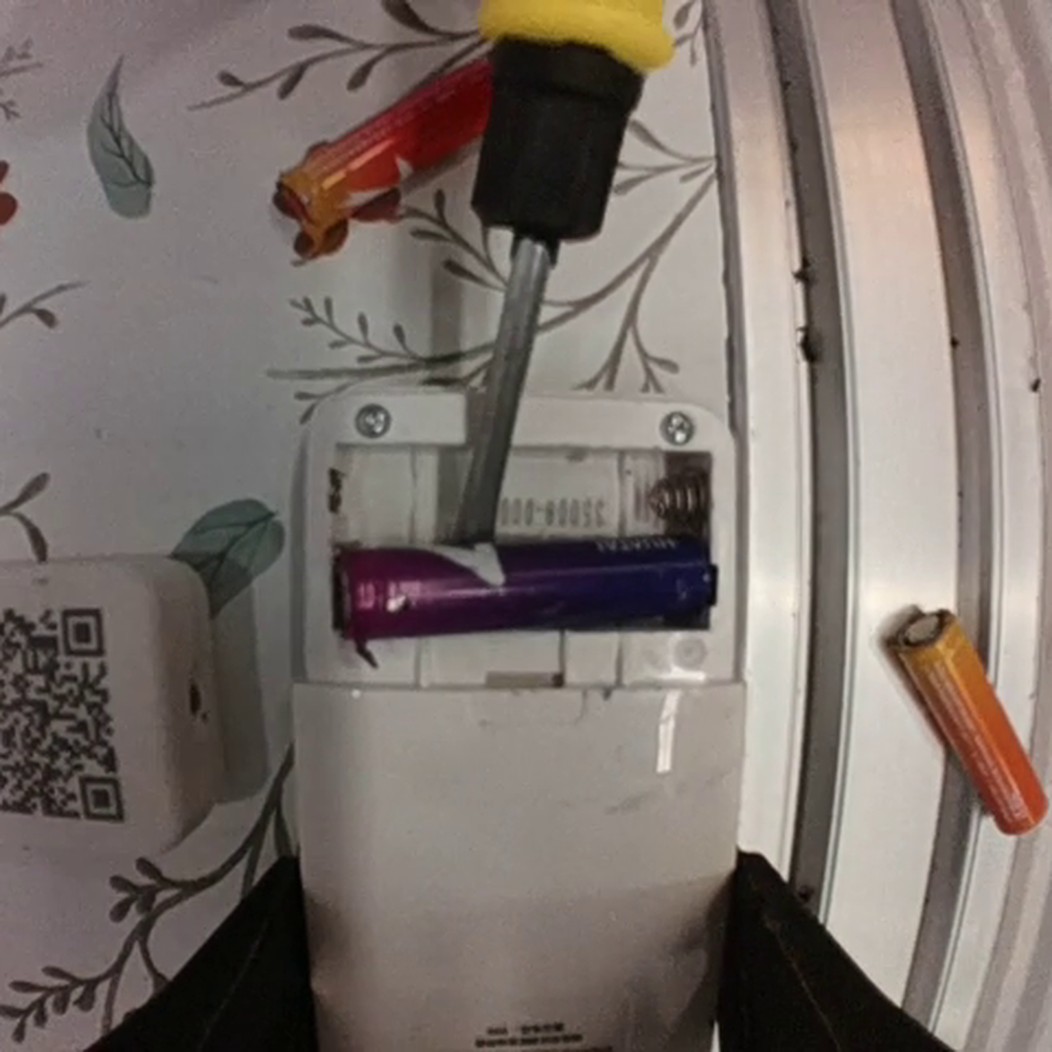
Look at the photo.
Which is closer to the camera if you compare the purple-blue battery seen at x=397, y=592 and the screwdriver seen at x=573, y=60? -> The screwdriver, by the look of it.
Let me know the length of the purple-blue battery seen at x=397, y=592. [mm] -> Estimated 45 millimeters.
i need the depth for the orange battery seen at x=932, y=647
[mm] -> Roughly 95 millimeters from the viewpoint.
